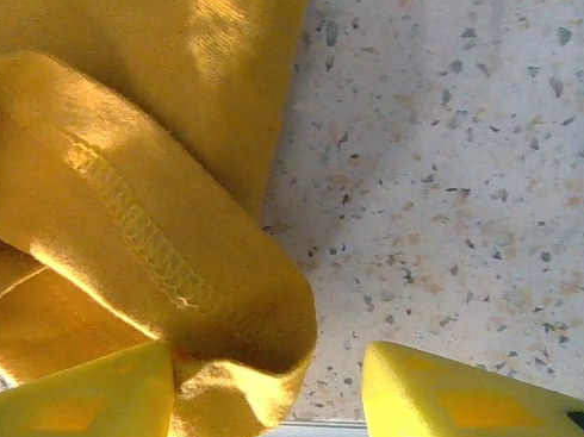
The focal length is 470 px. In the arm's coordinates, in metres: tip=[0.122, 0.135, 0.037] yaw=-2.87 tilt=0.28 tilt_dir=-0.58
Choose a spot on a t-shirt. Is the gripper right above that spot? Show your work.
T-shirt: at (117, 212)
Where the gripper would land: (267, 366)
Offset right in the image ≈ -0.031 m
Offset up in the image ≈ 0.029 m
Image right, in the arm's axes = (cos(yaw), sin(yaw)) = (cos(-2.87), sin(-2.87)) = (-0.963, -0.268)
Image up, in the arm's axes = (-sin(yaw), cos(yaw)) = (0.268, -0.963)
Move = offset right × image right + offset up × image up = -0.031 × (-0.963, -0.268) + 0.029 × (0.268, -0.963) = (0.038, -0.020) m
Goal = tip + move = (0.122, 0.135) + (0.038, -0.020) = (0.160, 0.115) m
Distance to move = √(0.038² + (-0.020)²) = 0.043 m
Lined up (within 0.02 m)? 0.043 ≥ 0.02, so no
